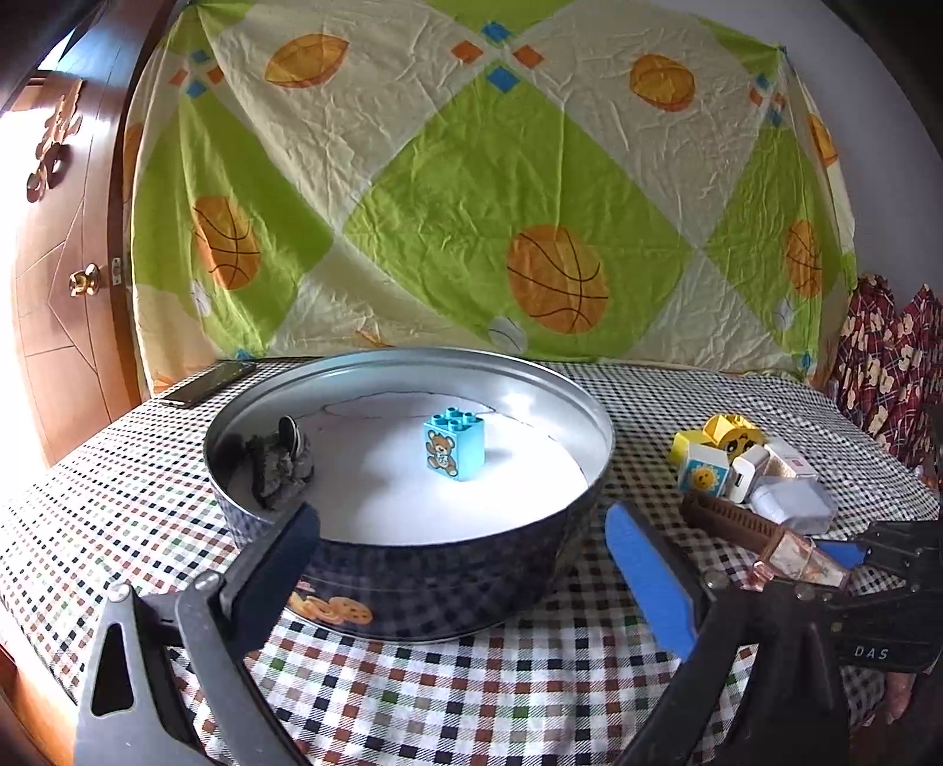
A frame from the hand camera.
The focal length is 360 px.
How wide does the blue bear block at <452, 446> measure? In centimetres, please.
~4.3 cm.

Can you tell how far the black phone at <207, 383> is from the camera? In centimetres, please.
~42.4 cm.

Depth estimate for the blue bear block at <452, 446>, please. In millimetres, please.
~244 mm.

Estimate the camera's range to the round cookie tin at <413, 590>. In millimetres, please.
~120 mm.

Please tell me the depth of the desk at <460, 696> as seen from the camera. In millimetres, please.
~114 mm.

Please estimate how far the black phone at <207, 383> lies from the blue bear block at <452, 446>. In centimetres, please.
~40.4 cm.

